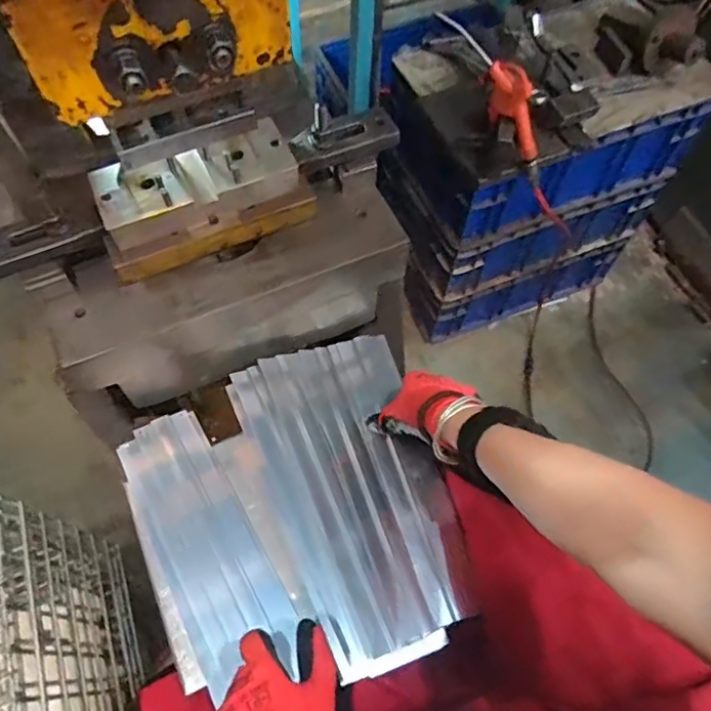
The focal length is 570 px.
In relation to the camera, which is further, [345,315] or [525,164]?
[525,164]

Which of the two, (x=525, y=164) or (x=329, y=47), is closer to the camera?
(x=525, y=164)

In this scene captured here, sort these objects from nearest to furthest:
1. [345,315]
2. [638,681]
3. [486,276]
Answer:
1. [638,681]
2. [345,315]
3. [486,276]

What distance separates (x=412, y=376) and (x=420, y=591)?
0.207 meters

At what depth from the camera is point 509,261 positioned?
1137 mm

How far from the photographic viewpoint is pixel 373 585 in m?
0.530

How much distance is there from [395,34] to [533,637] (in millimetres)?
957

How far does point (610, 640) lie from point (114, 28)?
1.856 feet

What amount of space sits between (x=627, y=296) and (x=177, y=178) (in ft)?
3.665

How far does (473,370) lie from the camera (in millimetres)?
1147

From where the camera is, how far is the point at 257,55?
0.403 metres

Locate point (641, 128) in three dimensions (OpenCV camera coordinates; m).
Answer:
(0.458, -0.363, 0.952)

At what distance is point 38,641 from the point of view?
630 millimetres

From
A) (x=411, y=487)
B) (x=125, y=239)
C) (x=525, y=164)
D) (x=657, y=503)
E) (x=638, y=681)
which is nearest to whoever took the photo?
(x=657, y=503)

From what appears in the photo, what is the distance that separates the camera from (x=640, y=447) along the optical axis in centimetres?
115.5

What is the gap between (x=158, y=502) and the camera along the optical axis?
1.931 feet

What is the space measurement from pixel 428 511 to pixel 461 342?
2.099ft

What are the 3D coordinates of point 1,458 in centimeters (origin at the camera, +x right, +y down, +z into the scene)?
(-75.7, 22.1, 118.5)

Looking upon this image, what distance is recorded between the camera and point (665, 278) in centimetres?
138.2

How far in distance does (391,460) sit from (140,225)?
1.128 ft

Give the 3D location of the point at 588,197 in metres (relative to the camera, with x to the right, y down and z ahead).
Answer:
(0.428, -0.290, 1.083)

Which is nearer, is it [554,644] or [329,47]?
[554,644]

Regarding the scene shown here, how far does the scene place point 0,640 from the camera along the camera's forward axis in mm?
580
